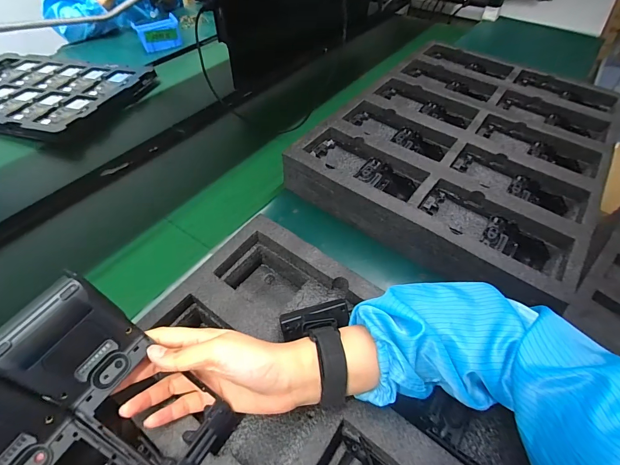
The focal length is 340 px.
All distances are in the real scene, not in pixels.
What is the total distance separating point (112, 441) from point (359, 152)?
19.64 inches

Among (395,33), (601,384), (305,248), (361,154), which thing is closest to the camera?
(601,384)

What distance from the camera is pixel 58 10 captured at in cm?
103.3

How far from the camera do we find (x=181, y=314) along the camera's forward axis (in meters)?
0.392

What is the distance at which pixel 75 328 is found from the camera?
246 millimetres

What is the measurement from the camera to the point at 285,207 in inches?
22.87

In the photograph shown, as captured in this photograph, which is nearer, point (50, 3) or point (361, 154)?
point (361, 154)

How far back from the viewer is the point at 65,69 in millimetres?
905

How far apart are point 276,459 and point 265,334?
110 mm

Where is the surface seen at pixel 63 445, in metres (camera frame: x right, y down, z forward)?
(-0.182, 0.158, 0.253)

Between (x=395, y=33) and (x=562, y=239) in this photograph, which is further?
(x=395, y=33)

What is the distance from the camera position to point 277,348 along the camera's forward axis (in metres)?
0.289

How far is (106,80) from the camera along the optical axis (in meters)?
0.852

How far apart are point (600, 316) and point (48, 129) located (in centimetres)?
110.0

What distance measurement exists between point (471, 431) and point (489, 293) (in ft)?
0.441

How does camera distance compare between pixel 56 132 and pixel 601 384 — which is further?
pixel 56 132

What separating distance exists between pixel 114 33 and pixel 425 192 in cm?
119.0

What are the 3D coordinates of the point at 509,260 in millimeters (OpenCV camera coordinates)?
(248, 35, 430)

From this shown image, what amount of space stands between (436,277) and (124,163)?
602mm

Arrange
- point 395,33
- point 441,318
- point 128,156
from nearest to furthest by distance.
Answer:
point 441,318
point 128,156
point 395,33

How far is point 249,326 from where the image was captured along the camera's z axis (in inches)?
14.43

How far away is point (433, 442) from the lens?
308mm

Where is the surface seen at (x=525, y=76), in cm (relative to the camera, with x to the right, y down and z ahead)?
(48.6, -35.2, 77.2)
